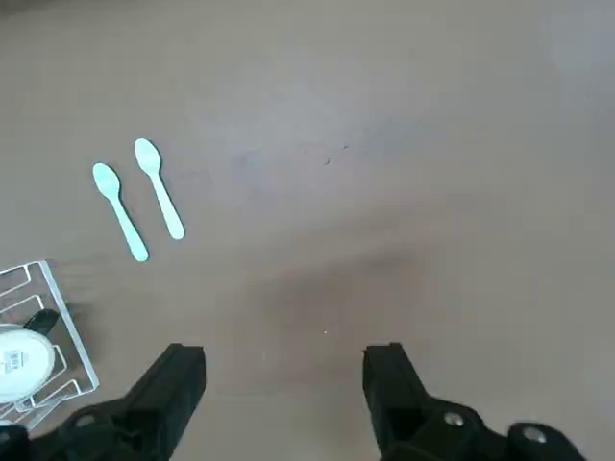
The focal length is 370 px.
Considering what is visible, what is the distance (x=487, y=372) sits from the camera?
24.61 inches

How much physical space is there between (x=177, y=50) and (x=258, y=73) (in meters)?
0.12

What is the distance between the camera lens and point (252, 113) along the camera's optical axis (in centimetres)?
54.9

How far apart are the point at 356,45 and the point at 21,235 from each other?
58.3cm

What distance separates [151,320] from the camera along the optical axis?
59.5 centimetres

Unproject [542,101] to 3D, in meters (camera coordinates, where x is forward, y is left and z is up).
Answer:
(0.557, -0.351, 0.202)

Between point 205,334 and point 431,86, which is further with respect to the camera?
point 205,334

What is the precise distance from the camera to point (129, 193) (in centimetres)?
56.2

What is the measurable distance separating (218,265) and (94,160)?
242mm

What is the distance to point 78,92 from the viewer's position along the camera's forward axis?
1.763 ft

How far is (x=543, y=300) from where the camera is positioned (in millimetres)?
607

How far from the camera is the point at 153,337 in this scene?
59.9cm

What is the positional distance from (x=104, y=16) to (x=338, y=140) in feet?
1.23

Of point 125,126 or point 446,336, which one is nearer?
point 125,126

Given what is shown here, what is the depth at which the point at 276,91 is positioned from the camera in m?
0.55

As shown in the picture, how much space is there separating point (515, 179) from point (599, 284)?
23.2 cm

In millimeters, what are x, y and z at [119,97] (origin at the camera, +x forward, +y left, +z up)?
(540, 279, 201)

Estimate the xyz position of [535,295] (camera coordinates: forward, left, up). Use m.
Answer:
(0.605, -0.370, -0.100)

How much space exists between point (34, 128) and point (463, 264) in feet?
2.25

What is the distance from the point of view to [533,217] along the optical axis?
585 mm
